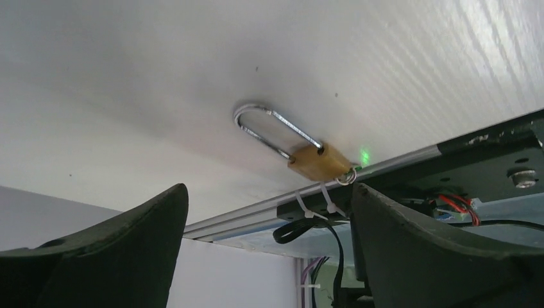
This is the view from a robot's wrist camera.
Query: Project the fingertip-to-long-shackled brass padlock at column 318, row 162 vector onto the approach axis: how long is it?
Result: around 0.020 metres
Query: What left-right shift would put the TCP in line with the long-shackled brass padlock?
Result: 0.028 metres to the right
